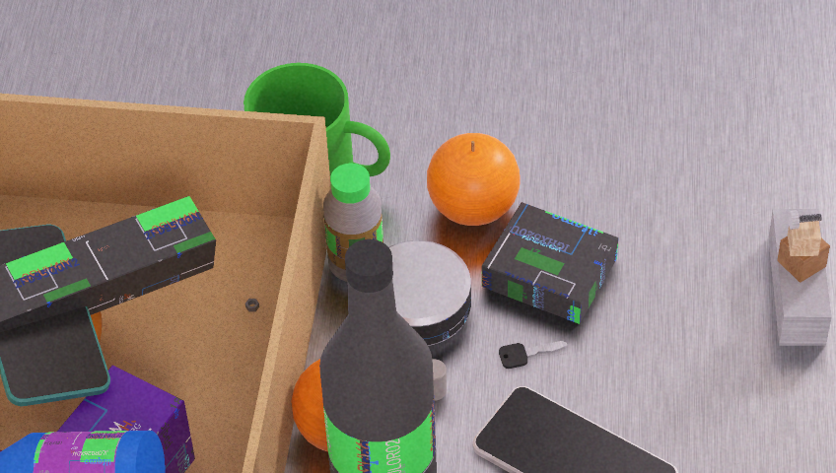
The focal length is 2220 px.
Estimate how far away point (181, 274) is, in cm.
167.9
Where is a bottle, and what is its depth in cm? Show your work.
Location: (350, 214)
Edges: (324, 224), (381, 220)
Apparent span = √((381 − 324)² + (224 − 220)²) = 57 px
Actual span ≈ 4.4 cm
Depth = focal length × actual span / apparent span = 2220 × 4.4 / 57 = 171.4 cm
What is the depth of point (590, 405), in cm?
168.8
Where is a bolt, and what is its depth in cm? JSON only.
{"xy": [798, 219], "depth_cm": 167.3}
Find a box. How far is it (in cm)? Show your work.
Location: (549, 262)
Edges: (497, 242), (602, 282)
Apparent span = √((602 − 497)² + (282 − 242)²) = 112 px
Actual span ≈ 8.9 cm
Depth = focal length × actual span / apparent span = 2220 × 8.9 / 112 = 176.4 cm
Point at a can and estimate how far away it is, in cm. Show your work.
Location: (431, 289)
Edges: (427, 241), (439, 342)
Apparent span = √((439 − 427)² + (342 − 241)²) = 102 px
Actual span ≈ 8.3 cm
Depth = focal length × actual span / apparent span = 2220 × 8.3 / 102 = 180.6 cm
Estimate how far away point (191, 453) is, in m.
1.65
